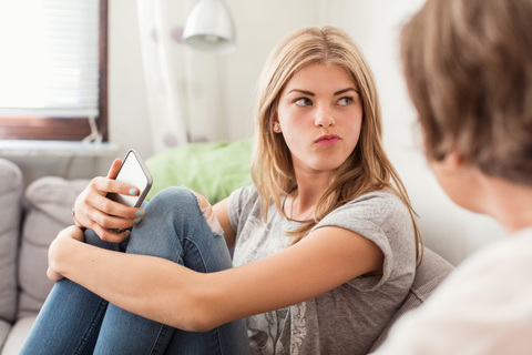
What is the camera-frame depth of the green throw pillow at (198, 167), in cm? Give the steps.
Edges: (145, 163), (250, 155)
Real size across the line of sight ≈ 35.1 cm
Apparent size = √((250 - 145)² + (163 - 155)²) = 105 px
Focal length ≈ 510 px
Depth = focal length × real size / apparent size = 510 × 35.1 / 105 = 170.5 cm
